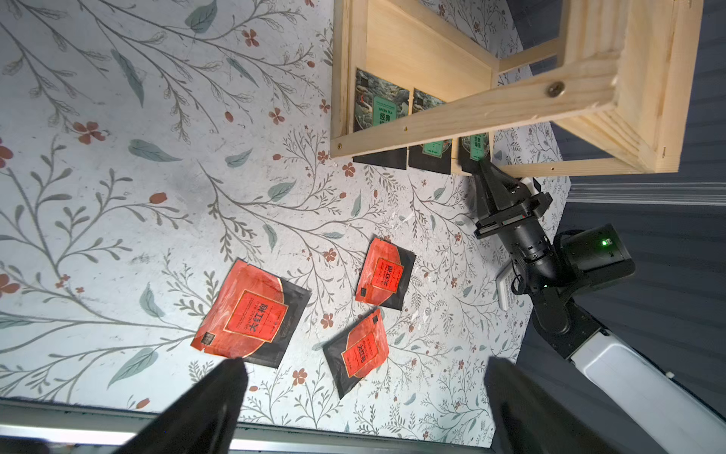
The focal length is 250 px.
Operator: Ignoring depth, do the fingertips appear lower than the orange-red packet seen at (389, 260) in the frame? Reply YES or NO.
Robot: YES.
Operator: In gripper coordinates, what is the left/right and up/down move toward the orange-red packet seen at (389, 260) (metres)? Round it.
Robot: Right: 0.04 meters and down: 0.11 meters.
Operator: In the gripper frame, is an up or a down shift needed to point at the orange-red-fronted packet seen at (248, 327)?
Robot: Down.
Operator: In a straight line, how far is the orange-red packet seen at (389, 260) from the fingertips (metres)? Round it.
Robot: 0.25 meters.
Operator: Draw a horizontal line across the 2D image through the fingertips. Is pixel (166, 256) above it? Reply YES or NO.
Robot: YES.
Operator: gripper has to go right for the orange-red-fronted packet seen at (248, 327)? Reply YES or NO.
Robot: NO.
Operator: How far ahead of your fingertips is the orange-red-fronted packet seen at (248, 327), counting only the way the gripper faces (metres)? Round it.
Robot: 0.11 meters.
